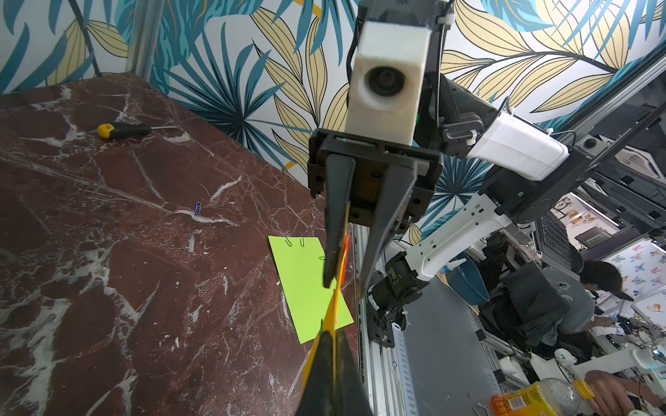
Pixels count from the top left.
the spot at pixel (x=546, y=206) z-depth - 383 mm
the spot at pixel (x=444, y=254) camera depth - 468 mm
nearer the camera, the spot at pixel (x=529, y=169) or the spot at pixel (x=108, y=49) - the spot at pixel (x=529, y=169)
